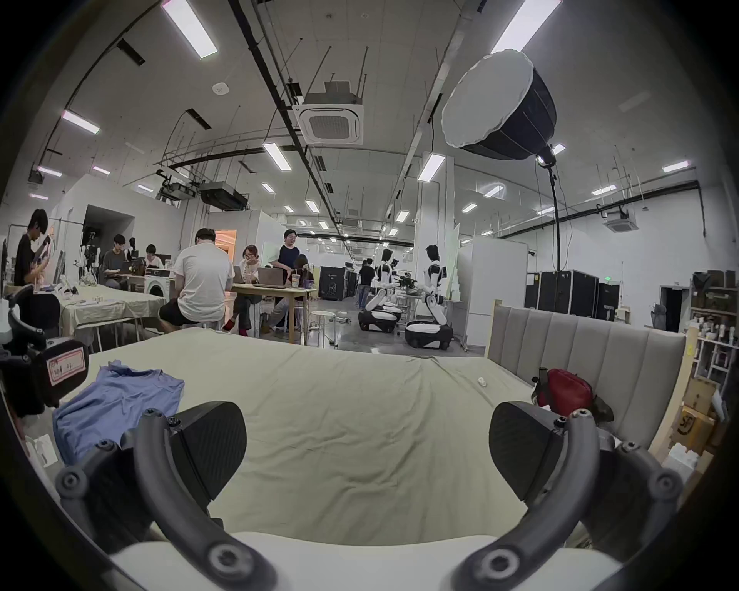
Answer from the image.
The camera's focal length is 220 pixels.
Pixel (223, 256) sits 62.9 in from the camera.
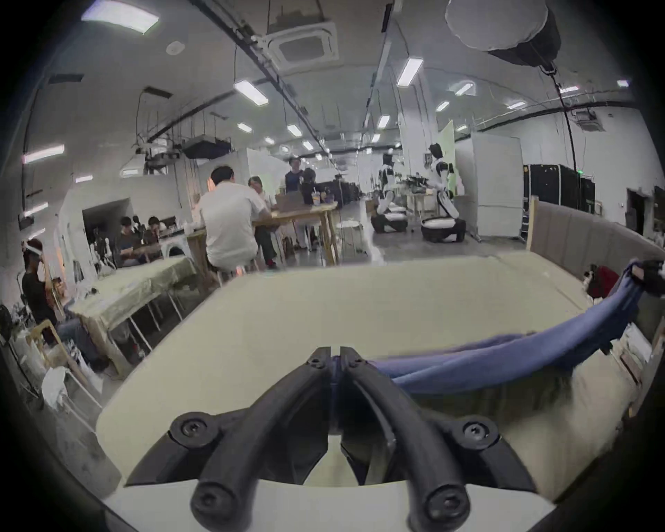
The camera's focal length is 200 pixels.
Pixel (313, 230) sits 126.2 in from the camera.
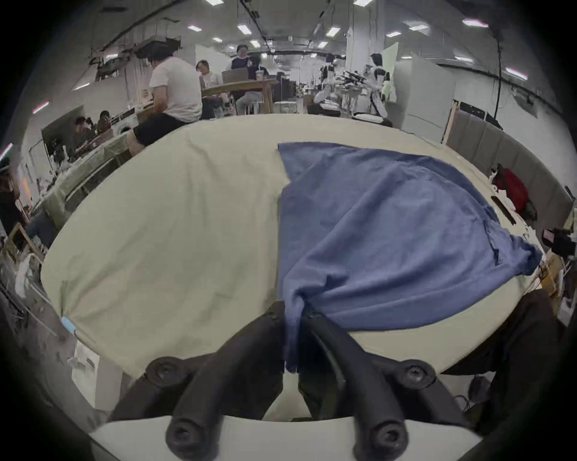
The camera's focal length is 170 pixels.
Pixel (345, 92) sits 106.4 in from the camera.
